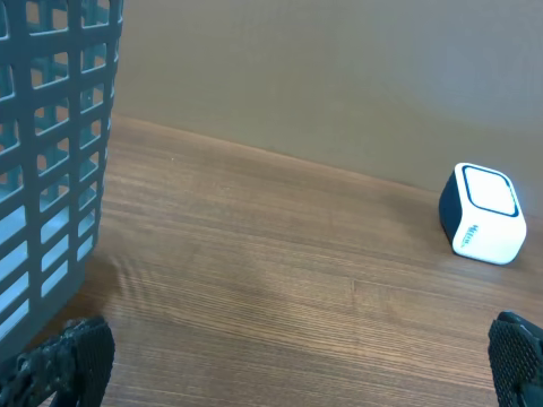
what depth is point (x=199, y=100) at
Tell me briefly.
Answer:
Approximately 606 mm.
what depth is point (x=256, y=27) at
Tell me briefly.
Answer:
Approximately 540 mm.
what depth is point (x=339, y=179) at
Tell me briefly.
Answer:
Approximately 589 mm.
what depth is point (x=166, y=174) at
Tell me briefly.
Answer:
Approximately 496 mm.
what depth is point (x=451, y=371) at
Tell me briefly.
Answer:
Approximately 304 mm.
what depth is point (x=137, y=271) at
Tell me briefly.
Answer:
Approximately 342 mm.
From the camera, how far is point (x=278, y=237)? Tell me briefly.
Answer:
424 mm from the camera.
